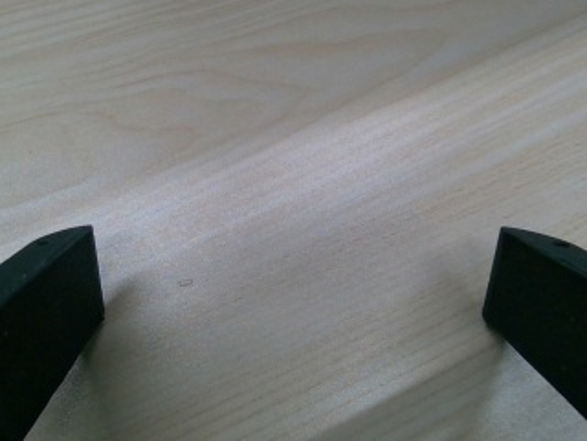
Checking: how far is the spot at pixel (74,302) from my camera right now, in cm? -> 9.0
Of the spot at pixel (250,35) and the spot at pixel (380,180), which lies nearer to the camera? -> spot at pixel (380,180)
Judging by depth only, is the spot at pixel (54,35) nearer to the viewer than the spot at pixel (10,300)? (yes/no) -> no
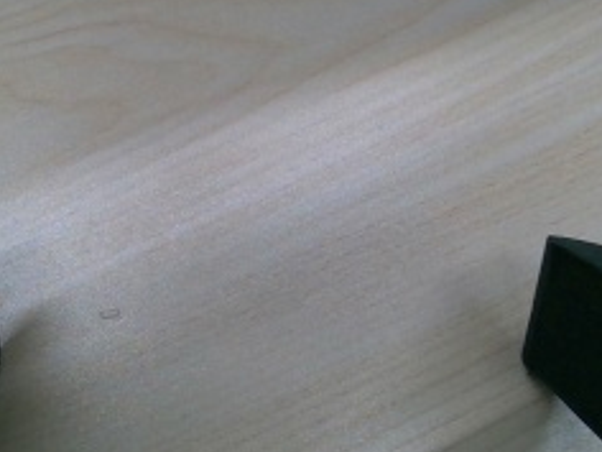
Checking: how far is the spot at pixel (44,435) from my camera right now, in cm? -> 12.9
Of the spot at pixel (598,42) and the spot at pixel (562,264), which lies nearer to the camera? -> spot at pixel (562,264)
